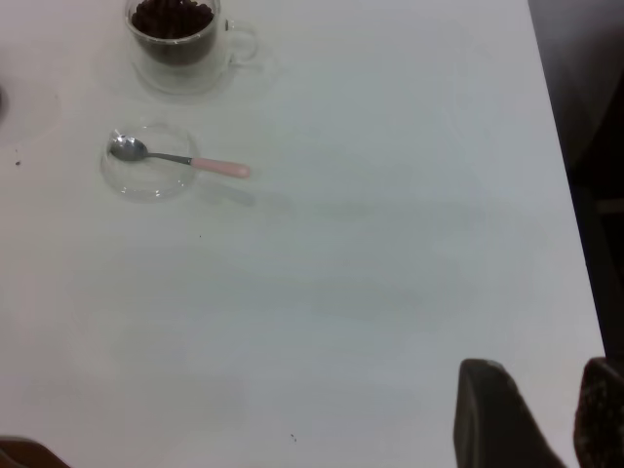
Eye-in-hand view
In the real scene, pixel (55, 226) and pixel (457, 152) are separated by 0.377 metres, point to point.
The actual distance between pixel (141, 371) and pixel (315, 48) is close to 0.378 metres.
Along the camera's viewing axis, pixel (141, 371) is 0.463 metres out.
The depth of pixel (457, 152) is 0.579 metres.
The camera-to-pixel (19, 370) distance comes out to 0.458 metres.
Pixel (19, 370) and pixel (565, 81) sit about 0.908 metres from each other.
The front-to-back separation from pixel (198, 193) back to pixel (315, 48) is 0.093 metres.
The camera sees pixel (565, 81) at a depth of 0.985 metres.
